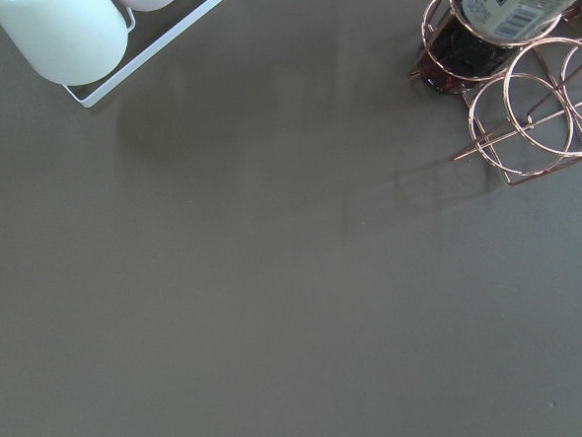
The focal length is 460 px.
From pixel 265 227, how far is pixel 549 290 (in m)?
0.263

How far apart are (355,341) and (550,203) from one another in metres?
0.223

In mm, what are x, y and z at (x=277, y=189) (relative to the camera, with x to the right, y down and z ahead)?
(-12, -26, 415)

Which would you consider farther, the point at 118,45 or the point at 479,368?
the point at 479,368

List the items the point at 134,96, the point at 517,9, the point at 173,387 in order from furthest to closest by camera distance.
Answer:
the point at 134,96, the point at 173,387, the point at 517,9

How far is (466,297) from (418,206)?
3.59 inches

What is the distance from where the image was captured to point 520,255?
16.40 inches

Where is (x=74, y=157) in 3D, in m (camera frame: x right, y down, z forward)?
(-0.193, -0.055, 0.410)

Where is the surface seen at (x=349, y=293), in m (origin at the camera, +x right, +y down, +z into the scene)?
(0.052, 0.066, 0.405)

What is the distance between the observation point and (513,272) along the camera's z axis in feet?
1.359

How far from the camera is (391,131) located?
0.427 m

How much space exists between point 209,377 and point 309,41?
0.318 meters

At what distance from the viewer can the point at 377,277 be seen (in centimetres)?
40.8

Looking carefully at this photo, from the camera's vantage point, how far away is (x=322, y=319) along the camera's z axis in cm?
40.1

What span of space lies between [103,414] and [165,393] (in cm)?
5.3

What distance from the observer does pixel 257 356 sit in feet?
1.295

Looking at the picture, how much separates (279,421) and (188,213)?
0.640 feet

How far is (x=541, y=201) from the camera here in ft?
1.392

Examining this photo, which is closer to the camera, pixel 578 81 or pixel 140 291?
pixel 140 291

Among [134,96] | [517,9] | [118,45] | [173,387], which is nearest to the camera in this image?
[517,9]

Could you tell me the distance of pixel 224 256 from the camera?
15.94 inches

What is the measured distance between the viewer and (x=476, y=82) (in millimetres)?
401
